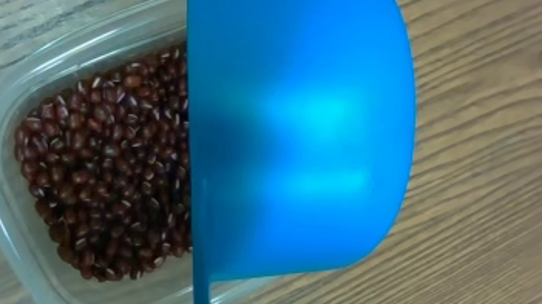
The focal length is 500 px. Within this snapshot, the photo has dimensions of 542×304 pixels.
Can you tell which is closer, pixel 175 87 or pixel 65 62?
pixel 65 62

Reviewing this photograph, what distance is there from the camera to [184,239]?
9.09 inches

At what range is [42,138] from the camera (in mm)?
197

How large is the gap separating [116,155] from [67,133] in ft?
0.075

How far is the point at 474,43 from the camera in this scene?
1.071 ft

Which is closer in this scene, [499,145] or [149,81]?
[149,81]

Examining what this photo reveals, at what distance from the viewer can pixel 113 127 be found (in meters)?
0.213

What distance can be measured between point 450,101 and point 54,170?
0.237 meters

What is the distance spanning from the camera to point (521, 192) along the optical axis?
1.158 feet

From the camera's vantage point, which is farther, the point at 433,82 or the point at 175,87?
the point at 433,82

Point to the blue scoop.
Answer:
(301, 116)

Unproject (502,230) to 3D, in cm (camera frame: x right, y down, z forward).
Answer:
(15.5, 5.4, 35.0)

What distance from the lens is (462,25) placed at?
0.321 metres

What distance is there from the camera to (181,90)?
22.8cm

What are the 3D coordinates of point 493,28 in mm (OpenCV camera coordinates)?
(136, -76, 330)

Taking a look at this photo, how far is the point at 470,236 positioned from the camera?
0.341 m

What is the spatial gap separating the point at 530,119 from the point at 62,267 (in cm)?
30.5
